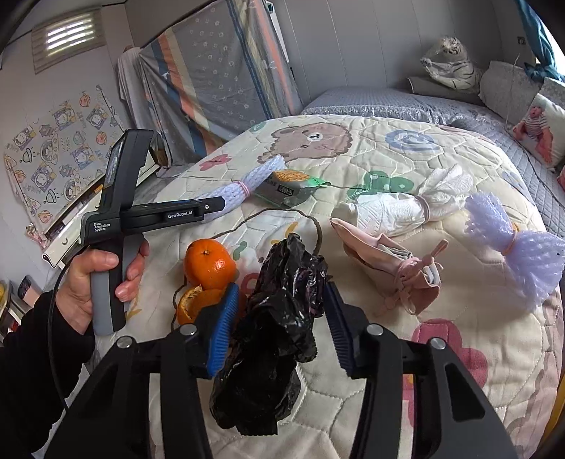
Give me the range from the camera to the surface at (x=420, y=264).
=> 0.126 meters.
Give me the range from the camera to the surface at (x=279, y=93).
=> 1.580 meters.
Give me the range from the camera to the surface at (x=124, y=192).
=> 0.161 meters.
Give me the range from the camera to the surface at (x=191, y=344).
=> 0.068 meters.
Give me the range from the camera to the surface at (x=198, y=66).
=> 1.546 meters.
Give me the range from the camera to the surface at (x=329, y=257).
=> 0.208 meters.
